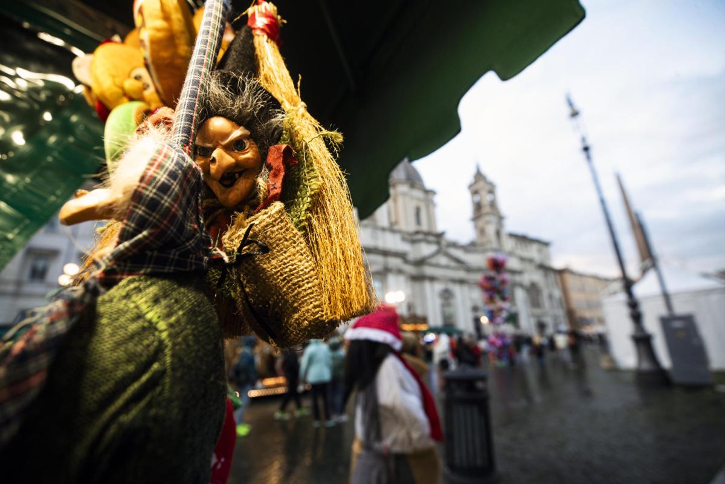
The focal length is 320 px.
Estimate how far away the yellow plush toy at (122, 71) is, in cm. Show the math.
Edge pixels: (90, 86), (154, 86)
Real span ≈ 27.0 cm
Apparent span = 154 - 90 = 64 px
Depth = focal length * real span / apparent span = 320 * 27.0 / 64 = 135.0 cm
